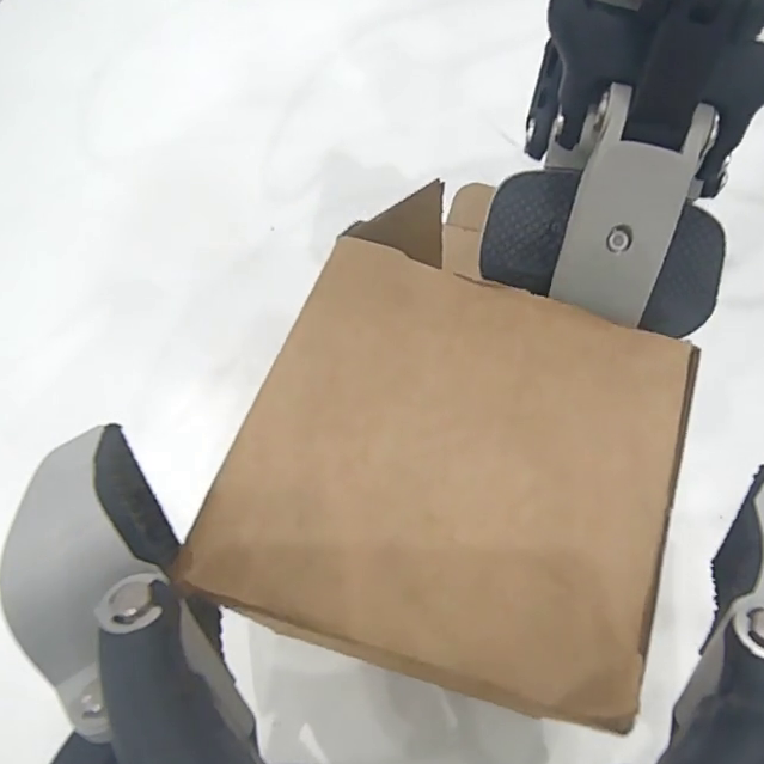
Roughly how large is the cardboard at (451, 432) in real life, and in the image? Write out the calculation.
Physical size ≈ 8.0 cm
Edge pixels: (270, 372), (670, 506)
Size in pixels = √((670 − 270)² + (506 − 372)²) = 422 px
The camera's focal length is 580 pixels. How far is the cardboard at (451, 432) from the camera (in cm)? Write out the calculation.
Depth = focal length × physical size ÷ size in pixels = 580 × 8.0 ÷ 422 = 11.0 cm
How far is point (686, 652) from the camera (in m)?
0.174
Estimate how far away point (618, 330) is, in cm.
12.3
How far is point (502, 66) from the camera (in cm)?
27.9
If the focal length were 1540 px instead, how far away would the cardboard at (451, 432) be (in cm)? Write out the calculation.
Depth = focal length × physical size ÷ size in pixels = 1540 × 8.0 ÷ 422 = 29.2 cm
